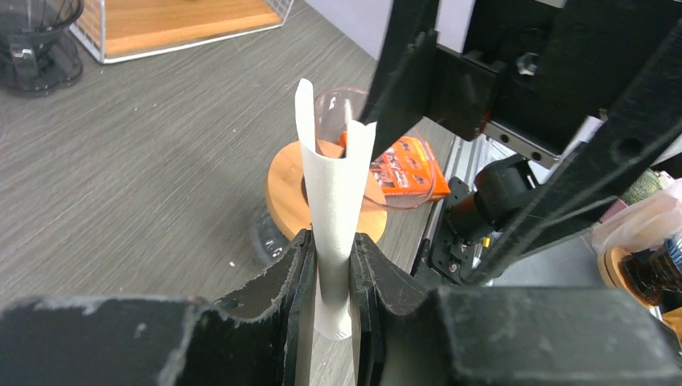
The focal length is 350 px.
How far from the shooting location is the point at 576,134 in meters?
0.167

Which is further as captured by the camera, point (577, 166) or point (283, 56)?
point (283, 56)

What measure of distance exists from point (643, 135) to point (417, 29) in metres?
0.102

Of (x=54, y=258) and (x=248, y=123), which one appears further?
(x=248, y=123)

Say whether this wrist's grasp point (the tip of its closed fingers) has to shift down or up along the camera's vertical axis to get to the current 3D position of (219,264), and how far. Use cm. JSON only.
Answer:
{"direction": "down", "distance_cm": 5.2}

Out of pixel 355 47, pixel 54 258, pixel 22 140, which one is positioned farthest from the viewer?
pixel 355 47

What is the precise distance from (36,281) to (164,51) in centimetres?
30.3

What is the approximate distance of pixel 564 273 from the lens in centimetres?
64.2

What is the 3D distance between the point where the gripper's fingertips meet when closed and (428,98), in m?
0.119

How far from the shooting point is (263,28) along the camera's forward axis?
1.839ft

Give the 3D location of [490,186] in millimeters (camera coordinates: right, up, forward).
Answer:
(195, 9, 452)

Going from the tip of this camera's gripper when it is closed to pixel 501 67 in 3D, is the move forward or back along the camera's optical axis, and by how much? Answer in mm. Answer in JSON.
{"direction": "forward", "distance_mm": 26}

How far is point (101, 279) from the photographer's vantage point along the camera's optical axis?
0.946 ft

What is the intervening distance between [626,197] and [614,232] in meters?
0.121

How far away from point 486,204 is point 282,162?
0.294 metres

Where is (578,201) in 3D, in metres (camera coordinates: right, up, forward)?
(0.094, -0.003, 0.137)

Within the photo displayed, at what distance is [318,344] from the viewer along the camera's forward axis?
35.0 cm

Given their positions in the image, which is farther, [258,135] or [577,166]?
[258,135]

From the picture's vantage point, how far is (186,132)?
399 mm

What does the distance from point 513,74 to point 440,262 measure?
34.7 centimetres

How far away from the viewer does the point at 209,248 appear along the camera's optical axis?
1.134ft

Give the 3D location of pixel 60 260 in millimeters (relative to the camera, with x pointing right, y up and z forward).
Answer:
(-229, -55, 281)

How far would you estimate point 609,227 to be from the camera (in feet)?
2.410

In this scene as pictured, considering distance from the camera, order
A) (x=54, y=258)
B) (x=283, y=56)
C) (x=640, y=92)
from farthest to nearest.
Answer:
(x=283, y=56) → (x=54, y=258) → (x=640, y=92)

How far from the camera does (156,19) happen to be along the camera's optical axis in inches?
17.46

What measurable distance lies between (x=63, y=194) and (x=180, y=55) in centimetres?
23.4

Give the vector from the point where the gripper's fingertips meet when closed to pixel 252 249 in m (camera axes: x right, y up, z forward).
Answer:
(-0.090, -0.041, 0.219)
